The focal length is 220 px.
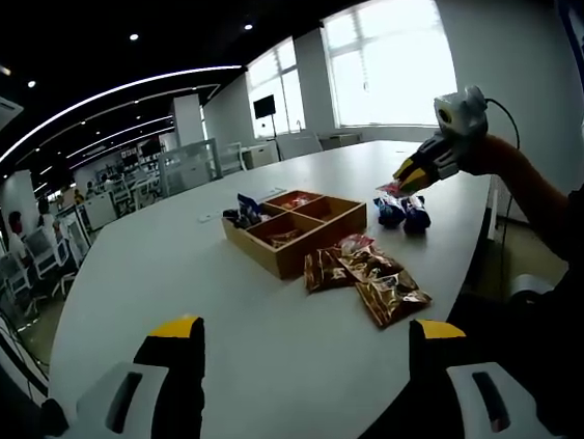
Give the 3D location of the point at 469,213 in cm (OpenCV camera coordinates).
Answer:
(38.7, -1.4, 36.0)

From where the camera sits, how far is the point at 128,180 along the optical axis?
4.251 meters

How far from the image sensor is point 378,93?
2.188m

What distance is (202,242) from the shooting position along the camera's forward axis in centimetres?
45.4

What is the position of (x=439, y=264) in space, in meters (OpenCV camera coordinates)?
(0.209, 0.064, 0.254)

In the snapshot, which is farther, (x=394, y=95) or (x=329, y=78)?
(x=329, y=78)

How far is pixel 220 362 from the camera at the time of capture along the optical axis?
180 millimetres

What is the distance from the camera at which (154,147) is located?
16.045ft

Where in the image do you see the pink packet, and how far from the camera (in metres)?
(389, 187), 0.307 metres

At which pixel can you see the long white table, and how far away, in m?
(167, 278), 0.336 m

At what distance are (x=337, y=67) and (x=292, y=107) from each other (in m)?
1.192

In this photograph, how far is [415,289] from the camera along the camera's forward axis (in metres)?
0.219

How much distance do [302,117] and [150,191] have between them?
3.327m

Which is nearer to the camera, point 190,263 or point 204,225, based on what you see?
point 190,263

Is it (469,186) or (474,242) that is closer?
(474,242)

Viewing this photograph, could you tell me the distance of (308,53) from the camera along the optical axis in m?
2.614

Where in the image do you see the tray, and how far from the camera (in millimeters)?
[314,244], 320 millimeters

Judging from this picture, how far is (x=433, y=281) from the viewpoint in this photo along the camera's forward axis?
0.228 metres

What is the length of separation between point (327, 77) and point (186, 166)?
7.881ft

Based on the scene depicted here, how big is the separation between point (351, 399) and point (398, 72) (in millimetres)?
2768
